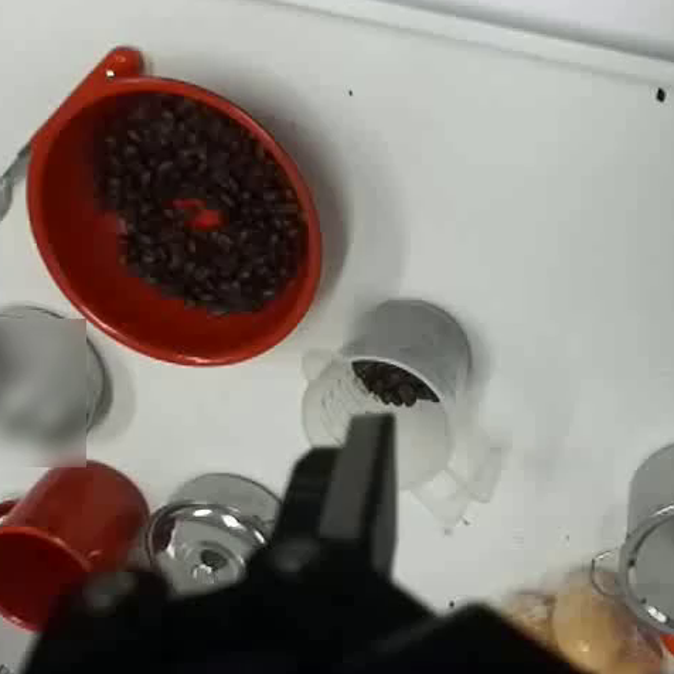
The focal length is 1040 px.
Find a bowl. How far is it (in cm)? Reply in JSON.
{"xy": [140, 319], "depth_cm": 60.4}
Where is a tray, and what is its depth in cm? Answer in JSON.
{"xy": [534, 179], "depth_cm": 56.0}
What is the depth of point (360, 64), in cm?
54.6
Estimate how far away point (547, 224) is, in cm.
57.1
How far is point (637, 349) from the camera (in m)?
0.597
